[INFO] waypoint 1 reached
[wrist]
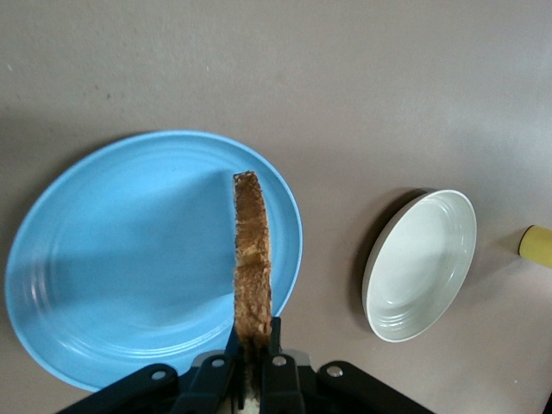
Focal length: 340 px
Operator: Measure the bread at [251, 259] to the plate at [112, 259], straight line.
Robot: ~13.2 centimetres.
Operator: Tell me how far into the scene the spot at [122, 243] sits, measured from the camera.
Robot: ~22.8 centimetres.
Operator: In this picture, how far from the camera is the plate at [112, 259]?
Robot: ~22.7 centimetres.
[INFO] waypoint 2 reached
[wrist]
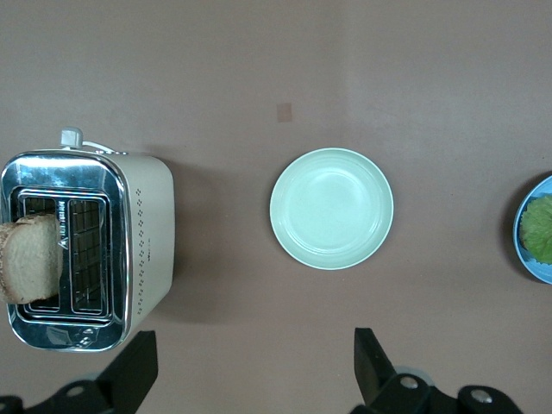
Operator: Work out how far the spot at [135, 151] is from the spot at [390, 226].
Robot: ~44.0 centimetres.
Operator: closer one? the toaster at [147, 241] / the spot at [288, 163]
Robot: The toaster at [147, 241].
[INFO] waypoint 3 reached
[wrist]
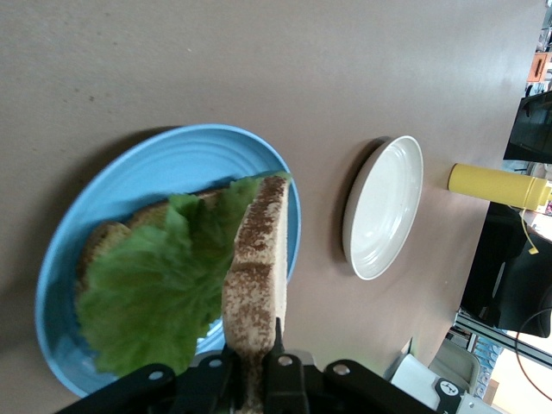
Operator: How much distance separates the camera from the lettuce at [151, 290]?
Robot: ~20.1 centimetres.
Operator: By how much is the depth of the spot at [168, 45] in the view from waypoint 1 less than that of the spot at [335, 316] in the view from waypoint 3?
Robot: 26.7 centimetres.
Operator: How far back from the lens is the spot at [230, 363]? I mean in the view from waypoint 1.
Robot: ~11.7 centimetres.
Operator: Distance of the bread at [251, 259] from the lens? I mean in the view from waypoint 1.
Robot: ~14.3 centimetres.
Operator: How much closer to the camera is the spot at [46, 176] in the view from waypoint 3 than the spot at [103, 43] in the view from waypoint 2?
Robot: 36.1 centimetres.
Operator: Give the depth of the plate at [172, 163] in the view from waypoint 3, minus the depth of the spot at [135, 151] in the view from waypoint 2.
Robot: -34.2 centimetres.
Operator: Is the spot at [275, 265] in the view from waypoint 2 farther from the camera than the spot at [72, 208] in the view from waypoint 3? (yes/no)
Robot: Yes.
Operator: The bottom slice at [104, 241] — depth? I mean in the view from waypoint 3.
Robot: ~18.4 centimetres.
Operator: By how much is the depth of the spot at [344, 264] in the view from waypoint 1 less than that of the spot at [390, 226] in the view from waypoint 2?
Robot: 18.2 centimetres.
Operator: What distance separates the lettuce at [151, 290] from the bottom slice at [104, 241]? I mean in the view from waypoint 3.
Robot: ~4.0 centimetres.
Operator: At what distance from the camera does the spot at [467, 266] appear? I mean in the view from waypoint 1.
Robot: ~46.5 centimetres.
